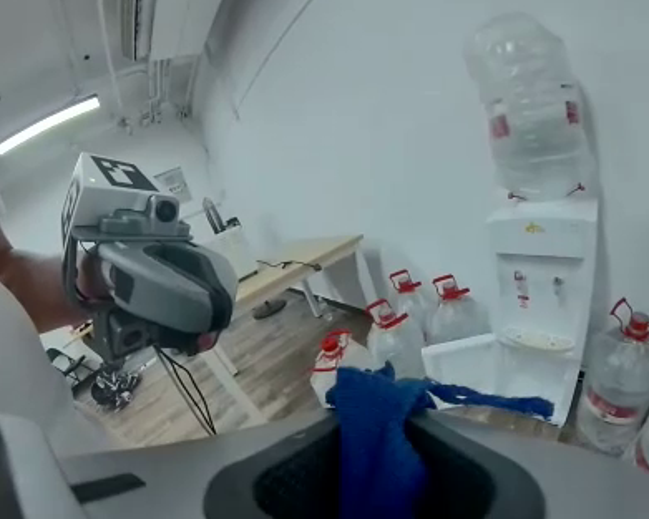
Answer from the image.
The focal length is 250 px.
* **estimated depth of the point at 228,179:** 3.49 m
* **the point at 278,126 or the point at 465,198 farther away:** the point at 278,126
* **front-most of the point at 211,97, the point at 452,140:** the point at 452,140
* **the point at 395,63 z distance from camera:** 0.95 m
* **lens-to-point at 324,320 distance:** 2.27 m
